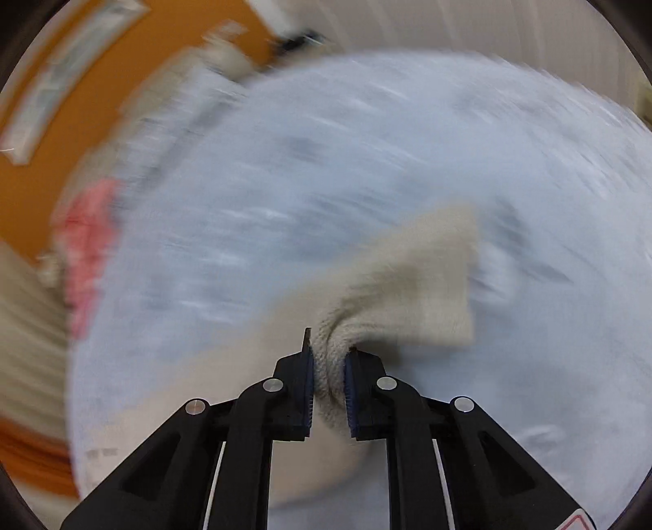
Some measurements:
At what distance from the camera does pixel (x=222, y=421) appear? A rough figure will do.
66 mm.

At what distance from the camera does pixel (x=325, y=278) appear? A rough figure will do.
188 mm.

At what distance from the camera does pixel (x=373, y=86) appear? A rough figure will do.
320 mm.

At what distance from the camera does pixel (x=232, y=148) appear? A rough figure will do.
473 mm.

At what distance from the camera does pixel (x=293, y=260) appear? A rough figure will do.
214 mm.

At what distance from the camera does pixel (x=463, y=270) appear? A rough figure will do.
139 mm.

